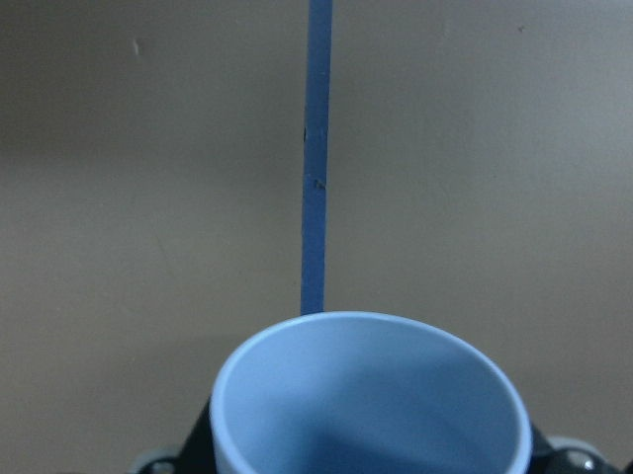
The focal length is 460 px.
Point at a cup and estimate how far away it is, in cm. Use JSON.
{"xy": [354, 392], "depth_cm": 13.9}
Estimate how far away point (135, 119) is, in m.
0.19
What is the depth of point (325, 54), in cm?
19.7
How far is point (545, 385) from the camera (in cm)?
21.4
